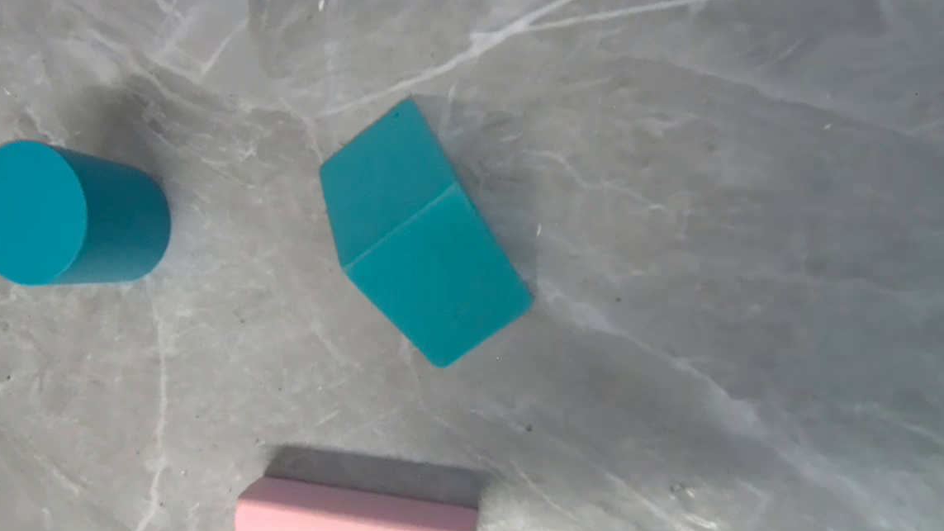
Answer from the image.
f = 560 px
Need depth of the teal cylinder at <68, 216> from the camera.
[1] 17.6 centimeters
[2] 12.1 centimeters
[2] 12.1 centimeters
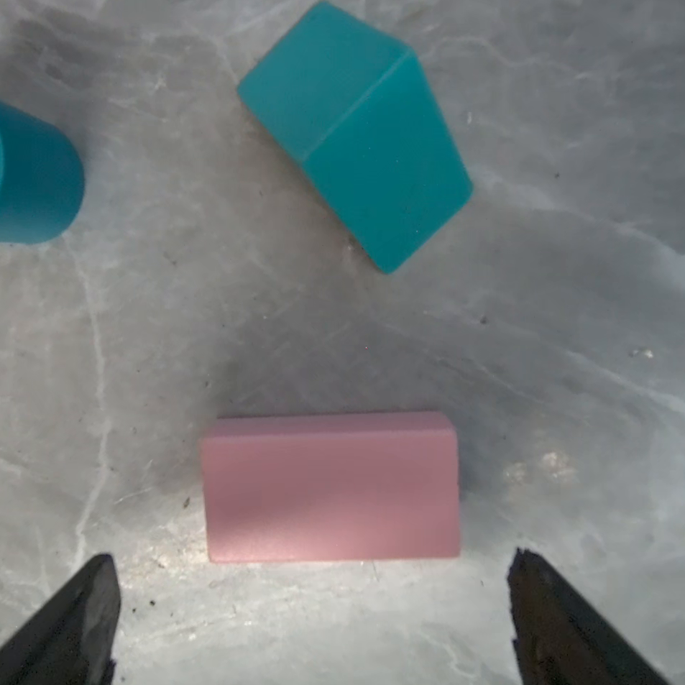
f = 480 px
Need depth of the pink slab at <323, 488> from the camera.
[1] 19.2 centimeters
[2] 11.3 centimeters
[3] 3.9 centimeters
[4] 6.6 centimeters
[2] 11.3 centimeters
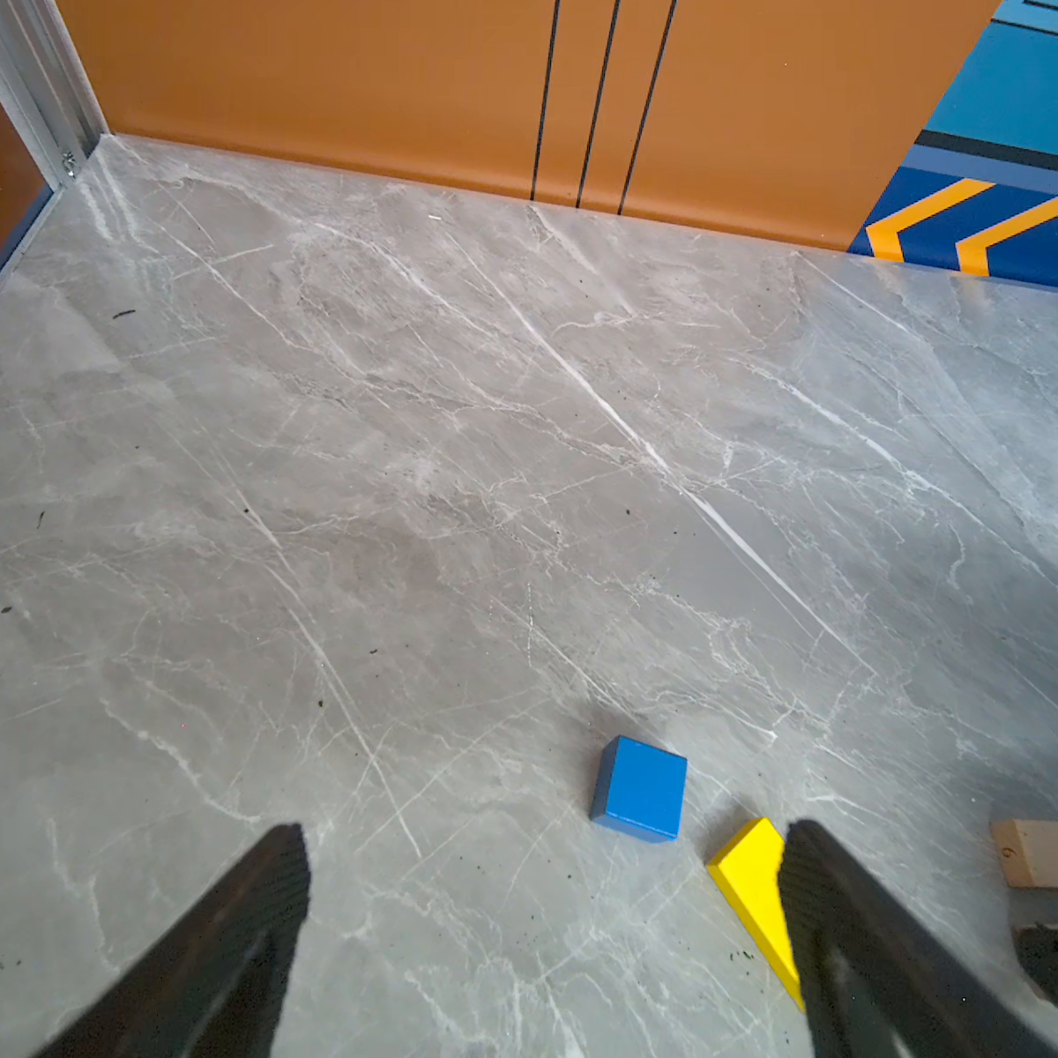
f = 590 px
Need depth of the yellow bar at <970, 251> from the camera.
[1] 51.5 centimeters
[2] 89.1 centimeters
[1] 51.5 centimeters
